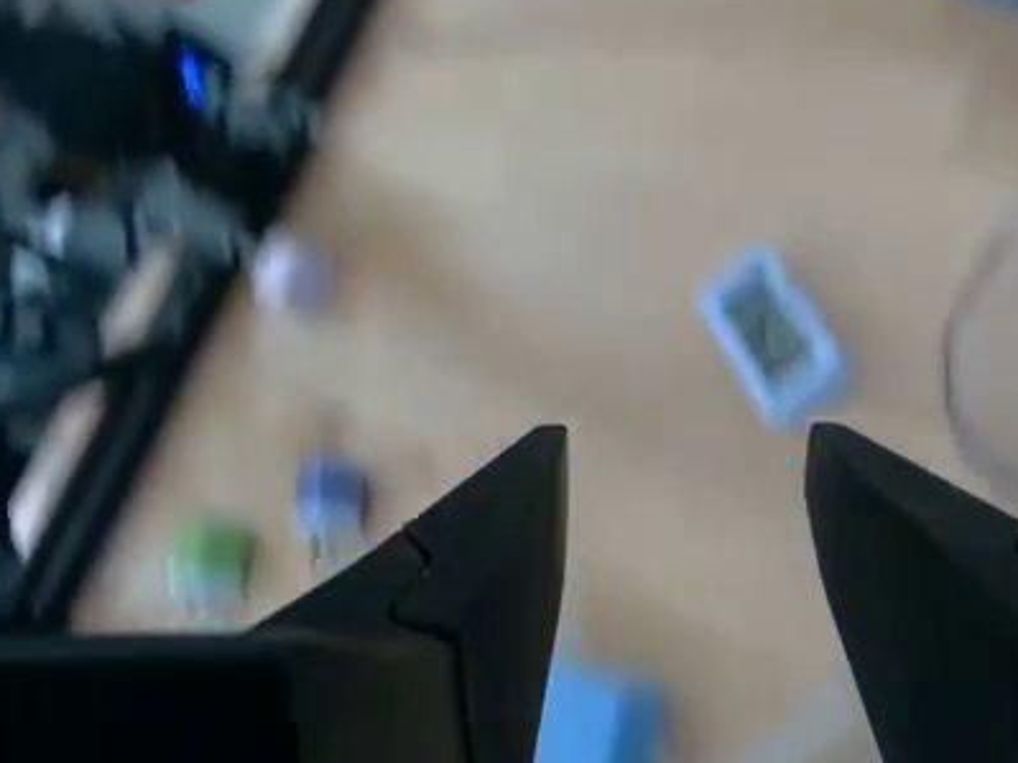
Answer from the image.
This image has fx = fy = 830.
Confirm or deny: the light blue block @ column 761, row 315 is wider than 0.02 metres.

Yes.

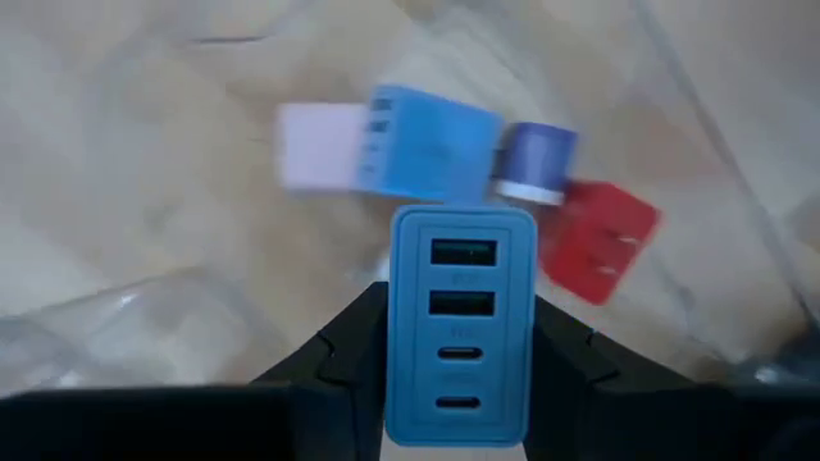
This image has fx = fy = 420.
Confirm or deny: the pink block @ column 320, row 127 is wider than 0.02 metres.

Yes.

